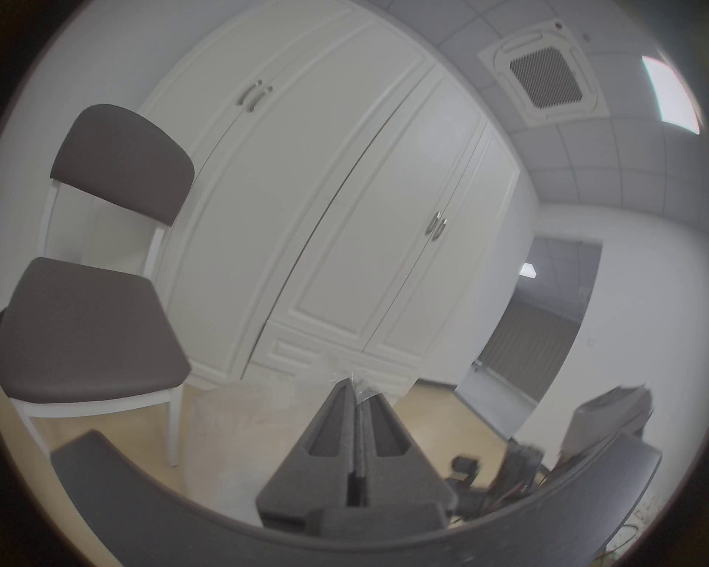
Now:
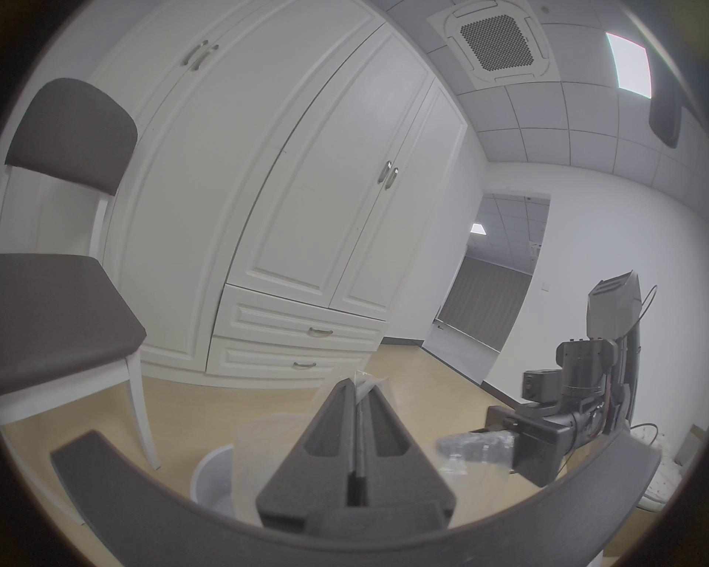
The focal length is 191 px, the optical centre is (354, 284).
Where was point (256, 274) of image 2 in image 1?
[298, 314]
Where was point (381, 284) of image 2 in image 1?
[419, 333]
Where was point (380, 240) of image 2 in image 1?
[423, 291]
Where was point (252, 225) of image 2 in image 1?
[299, 269]
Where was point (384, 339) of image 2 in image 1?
[417, 381]
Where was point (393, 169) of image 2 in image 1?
[442, 221]
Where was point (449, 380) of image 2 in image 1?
[476, 432]
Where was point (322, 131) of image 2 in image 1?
[374, 181]
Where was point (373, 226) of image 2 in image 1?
[417, 276]
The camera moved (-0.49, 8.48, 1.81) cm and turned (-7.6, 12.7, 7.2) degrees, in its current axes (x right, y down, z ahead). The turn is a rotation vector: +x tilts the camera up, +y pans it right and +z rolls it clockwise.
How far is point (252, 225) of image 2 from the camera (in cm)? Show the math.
Same point in image 1: (299, 269)
Lens distortion: too large to triangulate
Depth by eye: about 51.6 cm
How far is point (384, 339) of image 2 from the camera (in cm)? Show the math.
Same point in image 1: (417, 381)
Lens distortion: too large to triangulate
Depth by eye: about 199.7 cm
